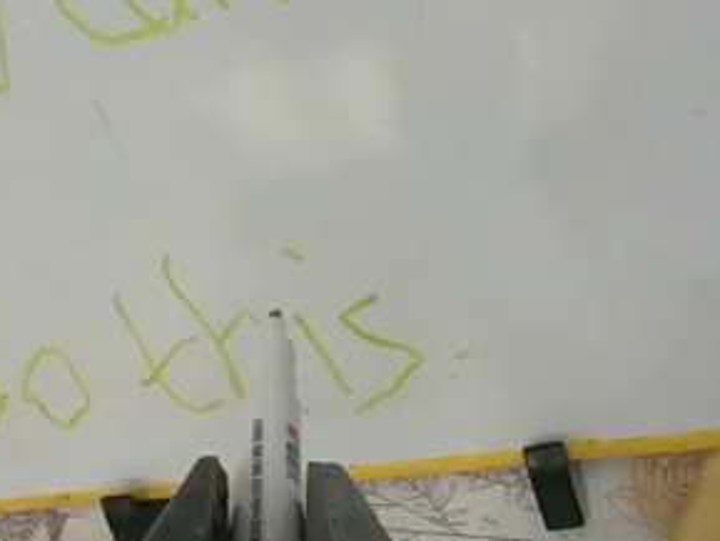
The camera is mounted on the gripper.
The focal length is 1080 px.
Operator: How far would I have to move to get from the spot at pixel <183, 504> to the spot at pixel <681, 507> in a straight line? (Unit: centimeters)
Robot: About 26.9 cm apart.
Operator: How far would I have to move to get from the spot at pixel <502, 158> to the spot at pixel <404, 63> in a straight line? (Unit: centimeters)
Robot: About 3.8 cm apart.
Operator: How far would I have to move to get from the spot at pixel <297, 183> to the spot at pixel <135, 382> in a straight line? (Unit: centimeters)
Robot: About 10.2 cm apart.
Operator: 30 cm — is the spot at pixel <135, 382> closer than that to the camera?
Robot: no
